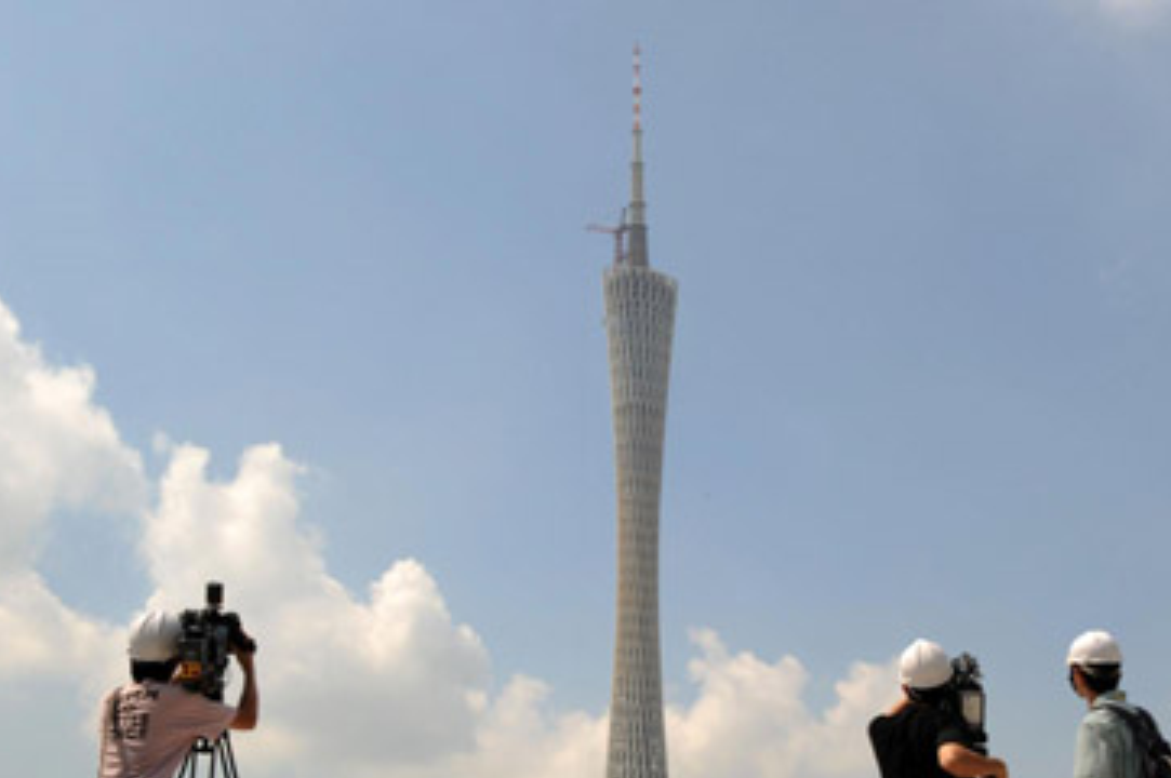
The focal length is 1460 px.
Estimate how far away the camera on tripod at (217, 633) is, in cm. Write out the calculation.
Endpoints: (217, 581), (217, 700)
True span ≈ 35.4 cm
Span in pixels = 700 - 581 = 119 px
Distance = focal length × true span / span in pixels = 1460 × 35.4 / 119 = 434.3 cm
